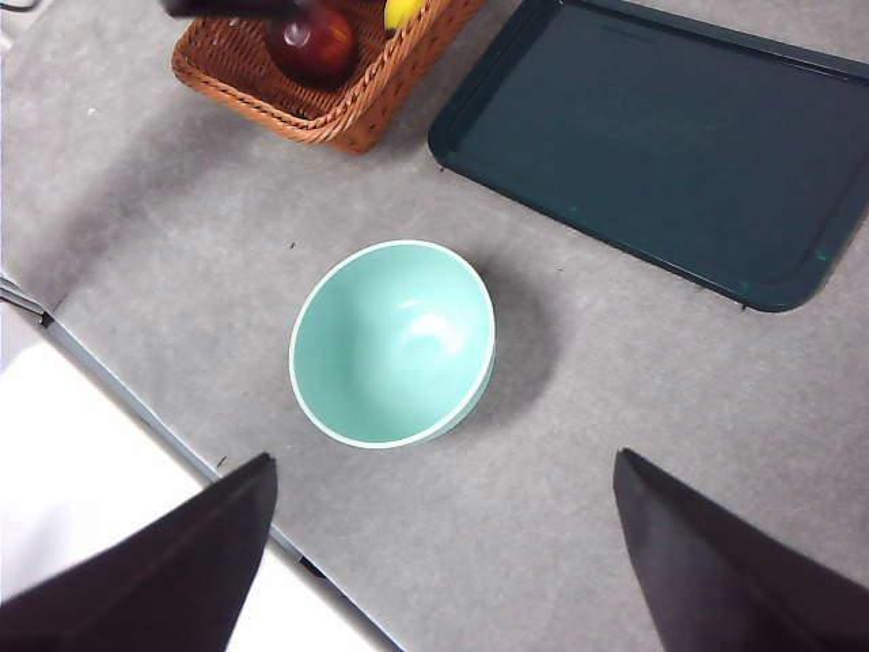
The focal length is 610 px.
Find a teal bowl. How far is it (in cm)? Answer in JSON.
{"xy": [394, 333], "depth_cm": 38.7}
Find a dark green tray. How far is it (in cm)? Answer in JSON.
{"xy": [701, 146], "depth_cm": 37.3}
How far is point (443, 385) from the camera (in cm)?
36.6
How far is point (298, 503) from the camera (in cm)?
37.4
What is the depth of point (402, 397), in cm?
37.2
